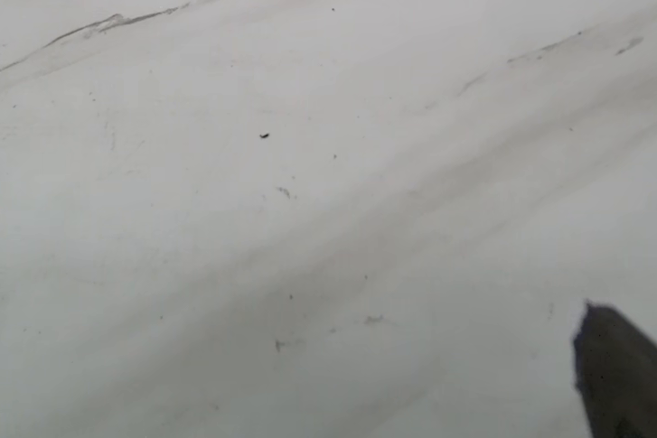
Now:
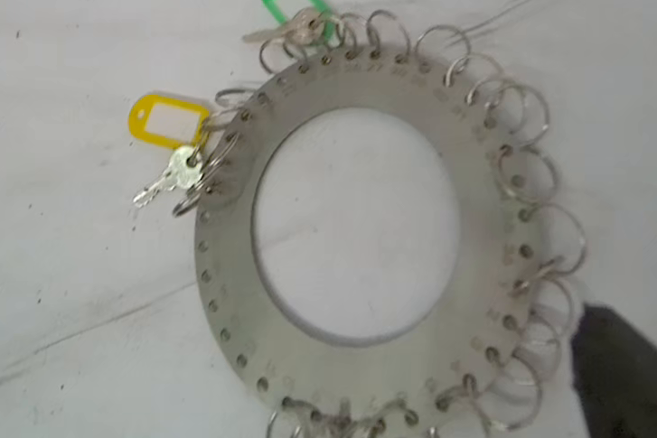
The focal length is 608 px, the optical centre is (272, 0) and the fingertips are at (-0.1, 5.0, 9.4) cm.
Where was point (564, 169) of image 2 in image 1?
out of view
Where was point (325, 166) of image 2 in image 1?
out of view
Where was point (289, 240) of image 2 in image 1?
out of view
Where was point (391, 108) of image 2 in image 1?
out of view
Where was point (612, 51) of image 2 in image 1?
[53, 126]
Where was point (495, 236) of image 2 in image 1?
out of view
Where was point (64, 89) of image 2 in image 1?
out of view
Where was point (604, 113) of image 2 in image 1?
[26, 190]
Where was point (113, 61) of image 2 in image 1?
out of view
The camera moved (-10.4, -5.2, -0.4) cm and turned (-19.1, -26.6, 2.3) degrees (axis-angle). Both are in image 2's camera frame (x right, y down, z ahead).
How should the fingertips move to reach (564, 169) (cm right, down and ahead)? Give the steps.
In image 1: out of view, so can't triangulate
Depth by eye ≈ 22.5 cm
Right of the camera ≈ 10.8 cm
Down from the camera ≈ 5.9 cm
From the fingertips = (right, down, depth) − fingertips = (10.8, 5.9, 22.5) − (-0.1, 5.0, 9.4) = (10.9, 0.9, 13.1) cm
If I closed now, would that point be between the fingertips? no
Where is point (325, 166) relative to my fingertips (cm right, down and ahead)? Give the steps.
In image 1: out of view, so can't triangulate
Depth by eye ≈ 26.0 cm
Right of the camera ≈ 2.3 cm
Down from the camera ≈ 6.7 cm
From the fingertips = (right, down, depth) − fingertips = (2.3, 6.7, 26.0) − (-0.1, 5.0, 9.4) = (2.4, 1.7, 16.6) cm
If I closed now, would that point be between the fingertips? no
